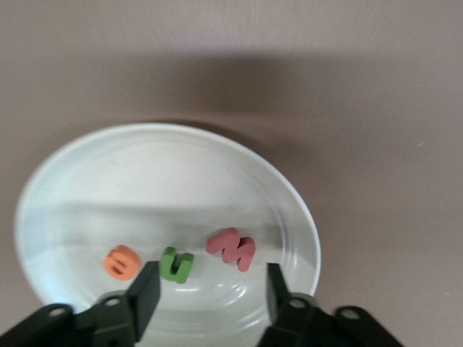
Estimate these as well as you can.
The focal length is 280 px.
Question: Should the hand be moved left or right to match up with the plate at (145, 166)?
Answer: left

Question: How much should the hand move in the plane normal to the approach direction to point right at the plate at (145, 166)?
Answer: 4.4 cm to the left, 6.3 cm up

